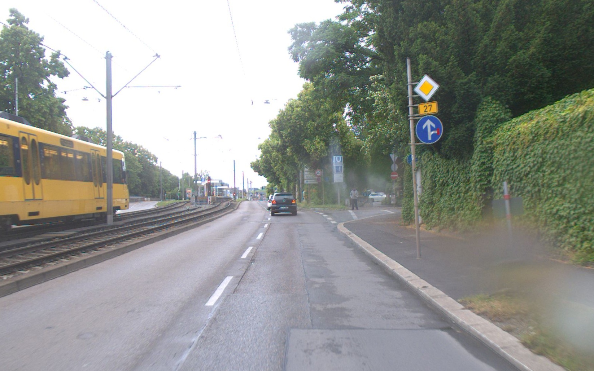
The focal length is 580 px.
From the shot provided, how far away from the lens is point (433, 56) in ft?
52.0

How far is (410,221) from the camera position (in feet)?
76.3

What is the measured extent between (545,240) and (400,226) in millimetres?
10304

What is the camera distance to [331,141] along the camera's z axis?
53.1 metres

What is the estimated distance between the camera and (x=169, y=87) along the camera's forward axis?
85.9 ft

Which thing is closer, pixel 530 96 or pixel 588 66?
pixel 530 96

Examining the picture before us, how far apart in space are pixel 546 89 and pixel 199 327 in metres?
12.3

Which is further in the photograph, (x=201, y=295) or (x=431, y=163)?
(x=431, y=163)

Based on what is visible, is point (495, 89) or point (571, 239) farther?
point (495, 89)

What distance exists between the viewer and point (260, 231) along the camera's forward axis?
949 inches

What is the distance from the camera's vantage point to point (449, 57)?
15832mm

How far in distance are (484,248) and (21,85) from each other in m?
47.4

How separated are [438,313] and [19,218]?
49.2ft

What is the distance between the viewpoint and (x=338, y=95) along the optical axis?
2876 cm

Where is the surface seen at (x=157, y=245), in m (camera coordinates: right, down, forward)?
(-4.16, 1.72, 17.53)

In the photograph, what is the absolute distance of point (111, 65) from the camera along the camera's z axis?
26.3 meters

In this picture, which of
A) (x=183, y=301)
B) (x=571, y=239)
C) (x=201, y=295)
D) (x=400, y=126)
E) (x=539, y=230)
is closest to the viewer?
(x=183, y=301)

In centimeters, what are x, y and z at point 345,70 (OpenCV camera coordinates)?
(245, -549, 2910)

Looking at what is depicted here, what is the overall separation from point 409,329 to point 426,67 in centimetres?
979

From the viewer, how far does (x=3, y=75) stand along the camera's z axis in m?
49.9

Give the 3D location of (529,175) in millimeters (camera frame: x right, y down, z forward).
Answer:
(5176, -208, 12851)

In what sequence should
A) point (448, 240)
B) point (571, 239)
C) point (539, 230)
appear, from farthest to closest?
1. point (448, 240)
2. point (539, 230)
3. point (571, 239)

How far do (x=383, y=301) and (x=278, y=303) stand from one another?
1571 millimetres
